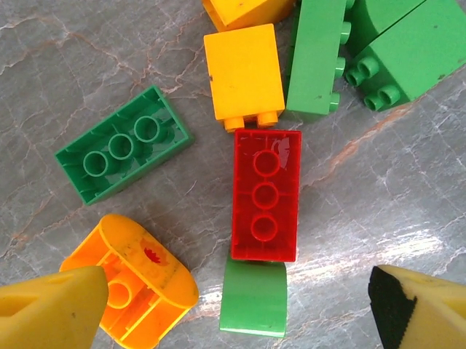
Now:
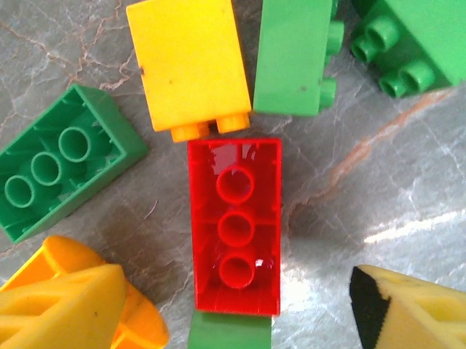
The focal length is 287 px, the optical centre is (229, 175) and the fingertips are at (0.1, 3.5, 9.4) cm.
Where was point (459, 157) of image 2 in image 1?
[416, 154]
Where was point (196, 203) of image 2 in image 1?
[237, 175]
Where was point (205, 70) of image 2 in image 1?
[256, 80]
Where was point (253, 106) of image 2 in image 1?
[286, 106]
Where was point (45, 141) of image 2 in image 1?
[116, 127]
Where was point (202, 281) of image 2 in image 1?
[237, 235]
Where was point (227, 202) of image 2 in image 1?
[260, 175]
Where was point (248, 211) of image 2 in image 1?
[274, 183]
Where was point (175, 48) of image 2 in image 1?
[236, 64]
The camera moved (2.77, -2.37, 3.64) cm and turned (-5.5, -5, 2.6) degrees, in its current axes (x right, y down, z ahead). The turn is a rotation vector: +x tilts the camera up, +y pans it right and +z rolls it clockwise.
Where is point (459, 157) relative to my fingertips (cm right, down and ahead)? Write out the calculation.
In image 1: (416, 154)
Lens distortion: small
Without the rotation = (416, 154) rotated by (5.5, 5, -2.6) degrees = (455, 114)
Parallax in y = 114 − 157 = -43 px
Pixels from centre = 114 − 175 = -61 px
Depth = (focal length × move down − pixels from centre × move ahead) / parallax = (287 × (-2.37) − (-61) × 3.64) / (-43) = (-680.19 − (-222.04)) / (-43) = -458.15 / (-43) = 10.7 cm
Right of the camera = (x − centre x) × depth / focal length = (459 − 229) × 10.7 / 287 = 8.6 cm
Down from the camera = (y − centre y) × depth / focal length = (157 − 175) × 10.7 / 287 = -0.7 cm
From the fingertips = (right, down, depth) − fingertips = (8.6, -0.7, 10.7) − (0.1, 3.5, 9.4) = (8.5, -4.2, 1.3) cm
Is that point where the fingertips would close? no
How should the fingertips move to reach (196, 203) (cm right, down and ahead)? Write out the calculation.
In image 1: (237, 175)
Lens distortion: small
Without the rotation = (237, 175) rotated by (5.5, 5, -2.6) degrees = (262, 146)
Parallax in x = 262 − 196 = 66 px
Pixels from centre = 262 − 229 = 33 px
Depth = (focal length × move right − pixels from centre × move ahead) / parallax = (287 × 2.77 − 33 × 3.64) / 66 = (794.99 − 120.12) / 66 = 674.87 / 66 = 10.2 cm
Right of the camera = (x − centre x) × depth / focal length = (196 − 229) × 10.2 / 287 = -1.2 cm
Down from the camera = (y − centre y) × depth / focal length = (203 − 175) × 10.2 / 287 = 1.0 cm
From the fingertips = (right, down, depth) − fingertips = (-1.2, 1.0, 10.2) − (0.1, 3.5, 9.4) = (-1.3, -2.5, 0.8) cm
Is that point where the fingertips would close? no
